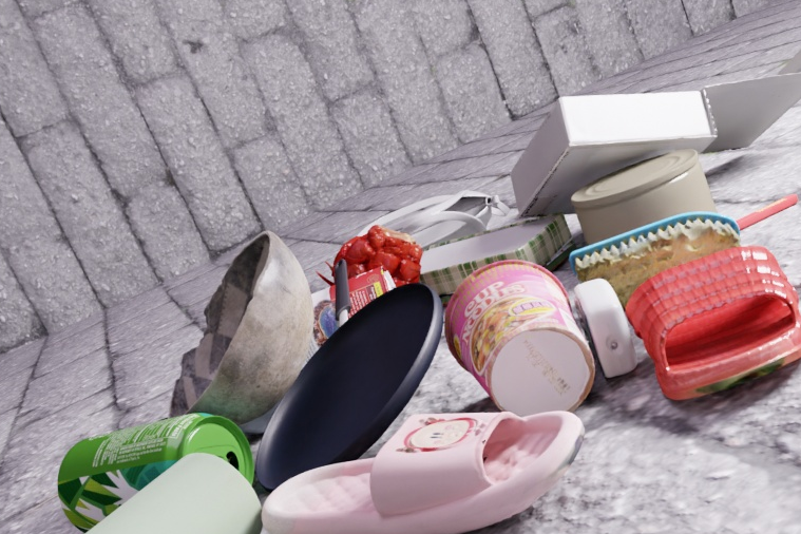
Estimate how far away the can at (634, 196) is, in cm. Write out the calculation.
Opposite edges: (575, 212), (706, 178)
True size parallel to the image plane ≈ 13.1 cm
Size in pixels = sqrt((706 - 575)^2 + (212 - 178)^2) = 135 px
Focal length ≈ 970 px
Depth = focal length * true size / size in pixels = 970 * 13.1 / 135 = 94.1 cm
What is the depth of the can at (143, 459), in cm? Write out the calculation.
Opposite edges: (58, 495), (248, 439)
True size parallel to the image plane ≈ 15.4 cm
Size in pixels = sqrt((248 - 58)^2 + (495 - 439)^2) = 198 px
Depth = focal length * true size / size in pixels = 970 * 15.4 / 198 = 75.4 cm
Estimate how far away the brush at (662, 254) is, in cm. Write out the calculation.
Opposite edges: (581, 282), (739, 228)
True size parallel to the image plane ≈ 14.0 cm
Size in pixels = sqrt((739 - 581)^2 + (282 - 228)^2) = 167 px
Depth = focal length * true size / size in pixels = 970 * 14.0 / 167 = 81.3 cm
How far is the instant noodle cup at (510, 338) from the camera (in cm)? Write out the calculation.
Opposite edges: (519, 260), (519, 415)
True size parallel to the image plane ≈ 10.8 cm
Size in pixels = 415 - 260 = 155 px
Depth = focal length * true size / size in pixels = 970 * 10.8 / 155 = 67.6 cm
